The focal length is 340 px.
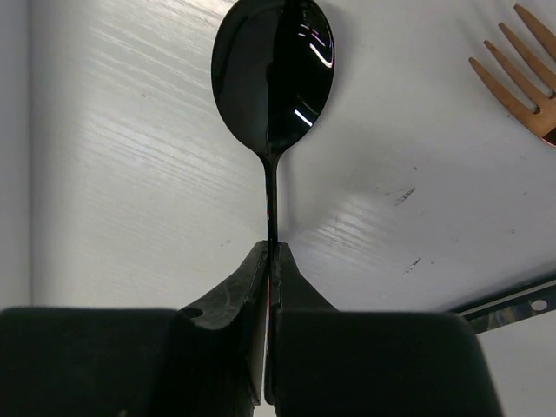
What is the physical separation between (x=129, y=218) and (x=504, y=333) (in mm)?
195

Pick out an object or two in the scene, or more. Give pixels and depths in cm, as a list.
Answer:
- copper fork (543,117): 11.8 cm

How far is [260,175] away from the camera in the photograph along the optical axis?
143 mm

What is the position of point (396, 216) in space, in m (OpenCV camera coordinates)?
(0.047, 0.005, 0.145)

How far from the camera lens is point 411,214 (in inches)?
5.66

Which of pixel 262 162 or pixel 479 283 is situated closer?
pixel 262 162

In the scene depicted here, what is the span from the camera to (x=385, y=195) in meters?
0.141

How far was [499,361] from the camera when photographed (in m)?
0.182

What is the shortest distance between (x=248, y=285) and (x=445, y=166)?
9.0cm

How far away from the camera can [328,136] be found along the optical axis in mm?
131

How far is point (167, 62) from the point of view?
0.406 ft

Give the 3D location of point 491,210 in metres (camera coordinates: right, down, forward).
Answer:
(0.085, 0.002, 0.139)

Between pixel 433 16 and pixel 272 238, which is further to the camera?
pixel 272 238

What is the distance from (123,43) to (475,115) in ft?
0.425

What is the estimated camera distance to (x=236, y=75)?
11.9 centimetres

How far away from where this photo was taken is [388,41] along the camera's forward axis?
113mm

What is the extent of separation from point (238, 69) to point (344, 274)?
4.02 inches
